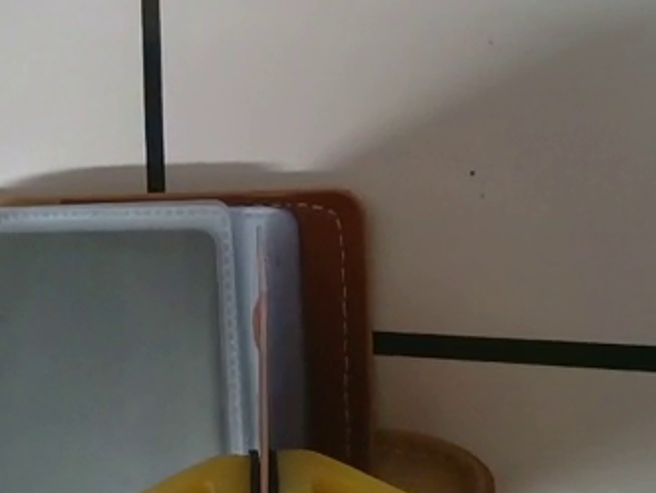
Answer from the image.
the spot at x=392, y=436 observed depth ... 13.5 cm
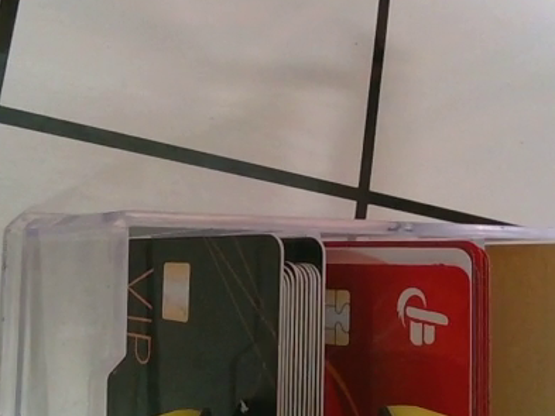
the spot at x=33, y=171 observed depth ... 12.8 cm
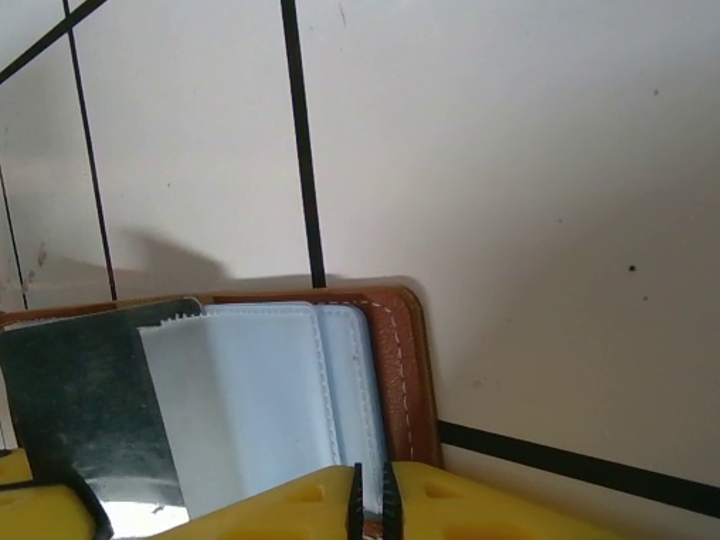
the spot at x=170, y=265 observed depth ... 14.9 cm
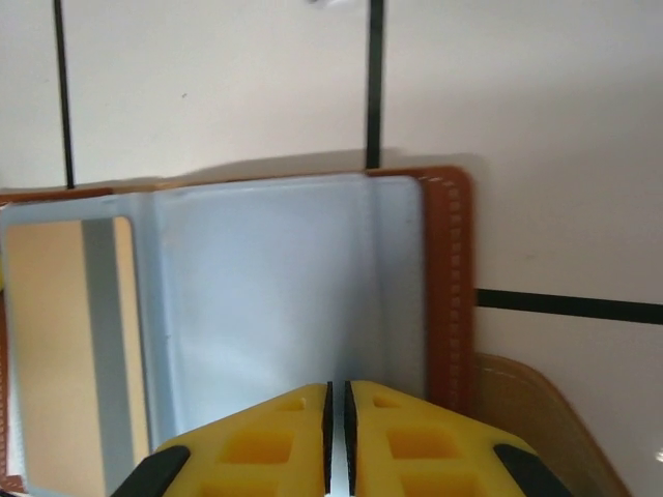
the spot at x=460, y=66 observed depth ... 8.4 cm
